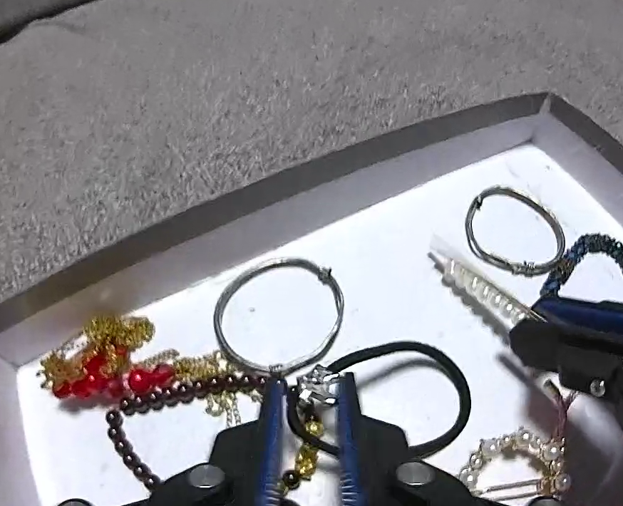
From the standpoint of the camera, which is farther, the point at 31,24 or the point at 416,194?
the point at 31,24

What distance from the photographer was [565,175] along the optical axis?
20.6cm

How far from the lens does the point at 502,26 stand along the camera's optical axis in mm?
340

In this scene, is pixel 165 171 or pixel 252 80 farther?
pixel 252 80

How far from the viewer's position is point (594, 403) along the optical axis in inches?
5.23

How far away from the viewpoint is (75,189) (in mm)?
209

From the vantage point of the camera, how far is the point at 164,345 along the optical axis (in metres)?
0.155

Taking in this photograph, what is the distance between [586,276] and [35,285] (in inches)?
8.78

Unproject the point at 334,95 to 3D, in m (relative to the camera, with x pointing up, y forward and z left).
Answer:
(0.095, 0.252, -0.014)

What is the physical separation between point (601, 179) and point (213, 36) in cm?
29.0

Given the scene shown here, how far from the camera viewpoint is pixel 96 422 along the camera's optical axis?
13.7 cm

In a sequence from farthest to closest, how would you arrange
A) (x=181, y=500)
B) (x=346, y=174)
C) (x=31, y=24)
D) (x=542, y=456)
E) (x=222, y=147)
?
(x=31, y=24) > (x=222, y=147) > (x=346, y=174) > (x=542, y=456) > (x=181, y=500)

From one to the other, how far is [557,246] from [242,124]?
17.4 centimetres

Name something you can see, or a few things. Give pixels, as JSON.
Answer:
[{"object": "black hair tie", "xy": [444, 383]}]

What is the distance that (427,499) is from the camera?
68mm

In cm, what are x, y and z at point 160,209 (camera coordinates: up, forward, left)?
(2.1, 19.7, 7.0)

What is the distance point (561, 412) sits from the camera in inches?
5.12

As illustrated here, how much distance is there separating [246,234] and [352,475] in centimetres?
10.9
